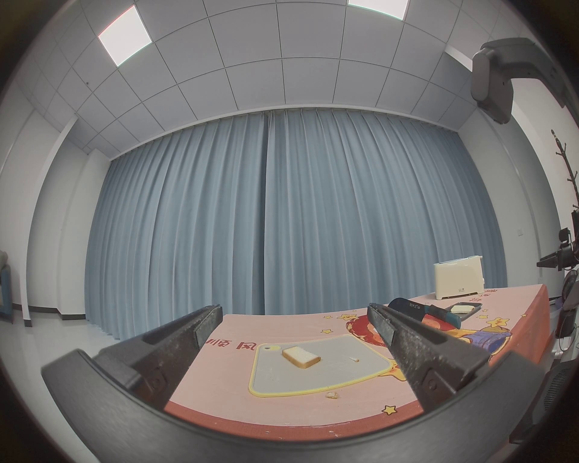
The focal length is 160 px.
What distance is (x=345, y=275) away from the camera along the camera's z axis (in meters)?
1.164

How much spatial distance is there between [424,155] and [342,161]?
1168mm

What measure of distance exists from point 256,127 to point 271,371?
2.073m

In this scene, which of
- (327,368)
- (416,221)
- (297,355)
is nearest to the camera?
(327,368)

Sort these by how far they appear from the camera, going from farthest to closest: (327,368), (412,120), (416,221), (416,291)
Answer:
(412,120) → (416,221) → (416,291) → (327,368)

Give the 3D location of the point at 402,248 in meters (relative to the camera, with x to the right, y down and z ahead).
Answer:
(0.988, 0.149, 1.208)

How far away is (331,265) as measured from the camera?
1195 millimetres

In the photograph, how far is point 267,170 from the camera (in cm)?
140.8

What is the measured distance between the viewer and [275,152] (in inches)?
58.69

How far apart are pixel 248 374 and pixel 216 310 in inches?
10.15

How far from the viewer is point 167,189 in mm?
1477

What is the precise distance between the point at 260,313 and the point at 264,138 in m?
1.735

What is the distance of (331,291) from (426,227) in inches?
44.85

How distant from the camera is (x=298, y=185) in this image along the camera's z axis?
4.592 ft

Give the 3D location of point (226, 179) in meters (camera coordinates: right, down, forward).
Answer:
(-0.629, -0.514, 1.447)

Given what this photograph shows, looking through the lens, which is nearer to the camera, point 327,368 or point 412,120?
point 327,368

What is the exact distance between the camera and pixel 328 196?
1.349 m

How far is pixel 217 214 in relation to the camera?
134.6cm

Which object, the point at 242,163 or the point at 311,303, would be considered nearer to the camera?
the point at 311,303

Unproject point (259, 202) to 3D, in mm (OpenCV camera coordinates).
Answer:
(-266, -261, 1353)

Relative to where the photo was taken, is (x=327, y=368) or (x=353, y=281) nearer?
(x=327, y=368)

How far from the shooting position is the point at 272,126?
1.610 metres

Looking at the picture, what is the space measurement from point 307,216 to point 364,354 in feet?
3.663
